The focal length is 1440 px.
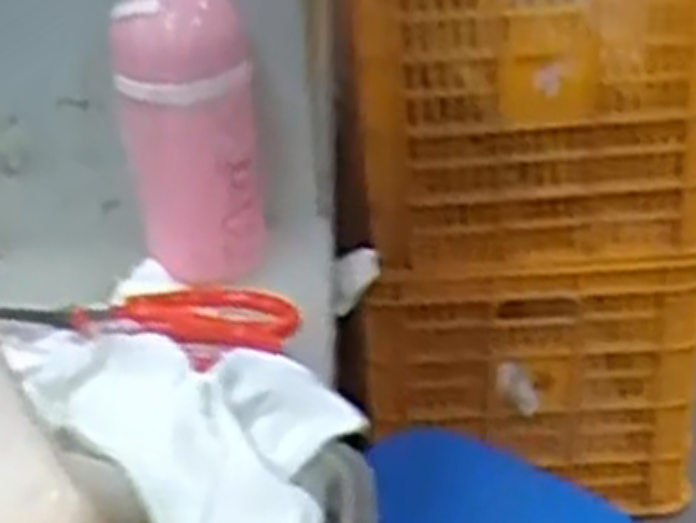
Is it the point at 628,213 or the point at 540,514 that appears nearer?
the point at 540,514

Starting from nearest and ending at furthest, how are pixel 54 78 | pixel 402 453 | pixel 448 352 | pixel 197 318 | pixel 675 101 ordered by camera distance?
pixel 197 318, pixel 54 78, pixel 402 453, pixel 675 101, pixel 448 352

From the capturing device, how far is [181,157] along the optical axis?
2.754 feet

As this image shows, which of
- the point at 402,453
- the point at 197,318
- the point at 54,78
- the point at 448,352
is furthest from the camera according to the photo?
the point at 448,352

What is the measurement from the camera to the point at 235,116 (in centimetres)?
80.1

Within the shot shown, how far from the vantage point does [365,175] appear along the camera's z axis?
159.4 centimetres

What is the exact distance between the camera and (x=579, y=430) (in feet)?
5.850

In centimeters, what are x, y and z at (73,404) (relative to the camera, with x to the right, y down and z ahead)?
(-12.5, 6.6, 66.3)

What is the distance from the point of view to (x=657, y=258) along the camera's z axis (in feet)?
5.295

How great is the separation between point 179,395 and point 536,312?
3.413 ft

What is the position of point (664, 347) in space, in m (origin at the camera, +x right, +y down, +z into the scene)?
(0.382, 0.103, 1.724)

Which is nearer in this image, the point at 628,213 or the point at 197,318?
the point at 197,318

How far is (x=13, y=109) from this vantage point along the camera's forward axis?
35.08 inches

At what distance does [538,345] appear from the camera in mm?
1707

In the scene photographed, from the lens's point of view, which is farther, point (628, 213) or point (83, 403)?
point (628, 213)

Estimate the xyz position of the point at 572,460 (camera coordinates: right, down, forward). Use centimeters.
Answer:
(28.5, 25.3, 181.6)

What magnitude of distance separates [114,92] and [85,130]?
40 mm

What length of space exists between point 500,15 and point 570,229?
0.265 metres

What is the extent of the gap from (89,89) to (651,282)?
3.036ft

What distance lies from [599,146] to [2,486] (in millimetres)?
1193

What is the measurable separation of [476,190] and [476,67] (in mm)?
153

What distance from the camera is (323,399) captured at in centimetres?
69.1

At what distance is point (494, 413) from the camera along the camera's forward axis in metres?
1.783
